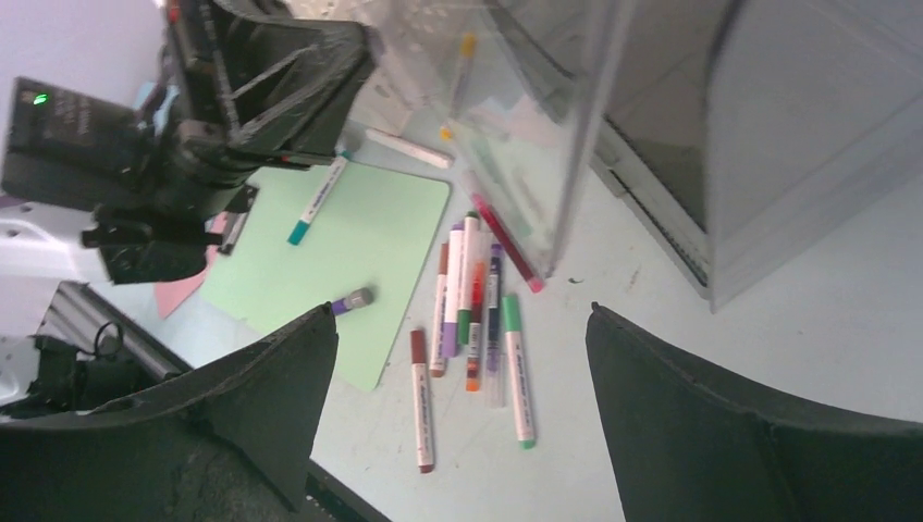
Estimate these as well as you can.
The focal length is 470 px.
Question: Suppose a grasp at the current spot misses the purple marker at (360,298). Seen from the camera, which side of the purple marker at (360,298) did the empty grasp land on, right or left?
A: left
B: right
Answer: B

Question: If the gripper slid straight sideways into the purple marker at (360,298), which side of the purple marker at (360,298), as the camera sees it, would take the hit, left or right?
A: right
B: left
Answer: A

